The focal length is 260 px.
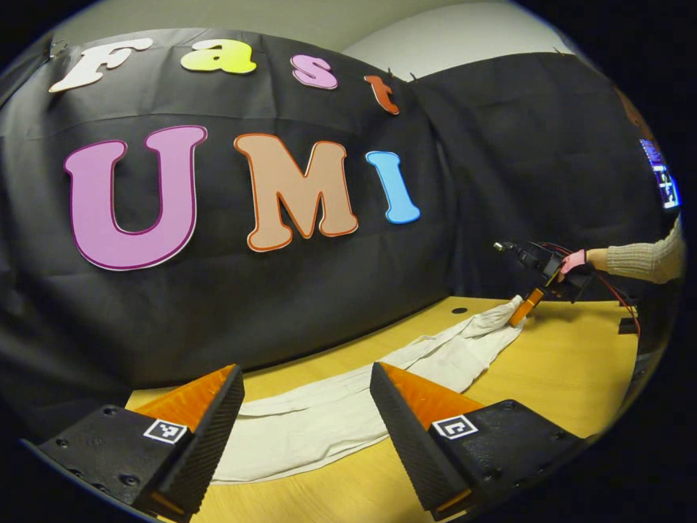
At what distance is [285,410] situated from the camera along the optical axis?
13.92 inches

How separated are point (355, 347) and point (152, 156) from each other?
67.2 cm

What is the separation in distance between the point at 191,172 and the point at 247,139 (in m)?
0.151

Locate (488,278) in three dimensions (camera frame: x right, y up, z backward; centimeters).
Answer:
(54.6, -7.3, -87.5)

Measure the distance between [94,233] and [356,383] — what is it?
58.0 centimetres

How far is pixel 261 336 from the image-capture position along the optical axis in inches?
19.05

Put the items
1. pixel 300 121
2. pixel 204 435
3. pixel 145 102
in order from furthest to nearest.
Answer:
pixel 300 121 → pixel 145 102 → pixel 204 435

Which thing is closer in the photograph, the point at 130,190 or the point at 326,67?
the point at 130,190

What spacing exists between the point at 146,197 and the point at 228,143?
0.206m

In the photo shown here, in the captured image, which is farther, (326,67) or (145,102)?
(326,67)

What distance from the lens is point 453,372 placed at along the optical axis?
423mm

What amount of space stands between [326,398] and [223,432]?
0.366 meters

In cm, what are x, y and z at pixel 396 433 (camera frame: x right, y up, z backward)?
(2.7, -8.8, -9.0)

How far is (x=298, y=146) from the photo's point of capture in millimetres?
524

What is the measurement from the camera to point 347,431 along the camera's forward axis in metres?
0.291

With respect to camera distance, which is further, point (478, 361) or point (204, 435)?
point (478, 361)

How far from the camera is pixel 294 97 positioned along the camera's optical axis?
1.734ft

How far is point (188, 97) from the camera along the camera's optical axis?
0.360m

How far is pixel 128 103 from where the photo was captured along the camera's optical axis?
27.5 centimetres

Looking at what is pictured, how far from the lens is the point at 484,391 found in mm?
339

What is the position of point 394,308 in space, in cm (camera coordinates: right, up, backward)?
(13.1, -14.7, -69.4)

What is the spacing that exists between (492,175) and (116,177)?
42.20 inches

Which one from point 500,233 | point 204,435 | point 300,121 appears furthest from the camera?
point 500,233
